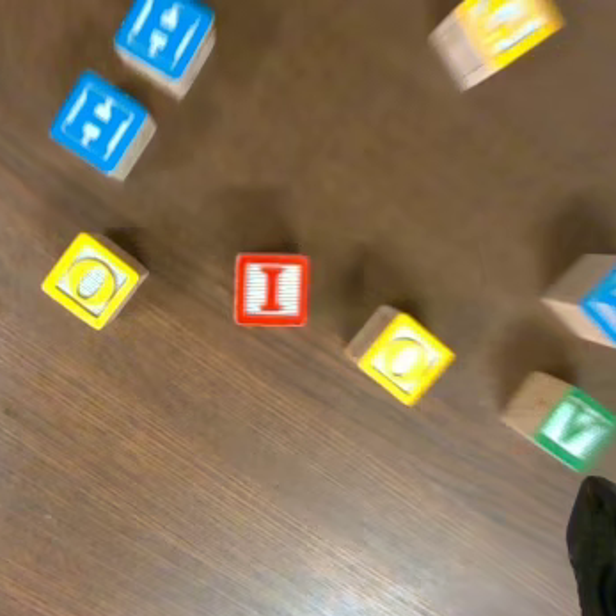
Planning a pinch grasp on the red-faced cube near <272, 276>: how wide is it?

3.0 cm

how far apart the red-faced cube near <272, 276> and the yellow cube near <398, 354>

6.5 cm

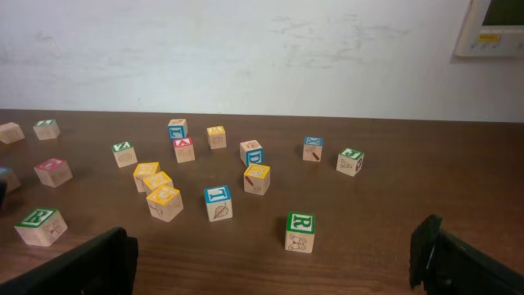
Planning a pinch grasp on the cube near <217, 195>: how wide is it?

3.0 cm

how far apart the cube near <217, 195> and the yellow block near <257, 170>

7.4 cm

